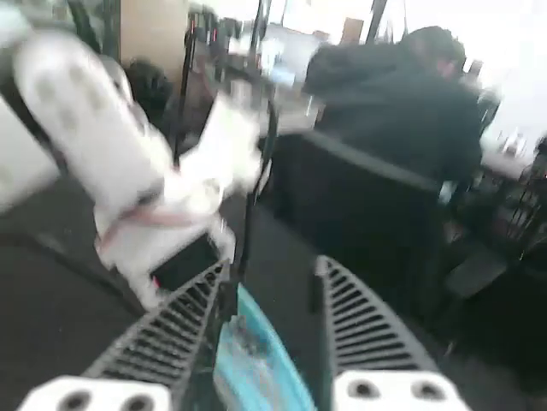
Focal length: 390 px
Of the pair the point at [395, 183] and the point at [482, 390], the one farther out is the point at [395, 183].
Between the point at [67, 204] and the point at [338, 166], the lens is nearest to the point at [67, 204].
The segment joining the point at [28, 330] and the point at [482, 390] has a length of 48.1 cm.
The distance between the lens and the point at [344, 151] is 64.7 cm.
The 3D distance between the point at [395, 183] and the point at [338, 166] comes to 10.0 cm.
From where the picture was taken, the point at [28, 330] is about 36.1 cm away.
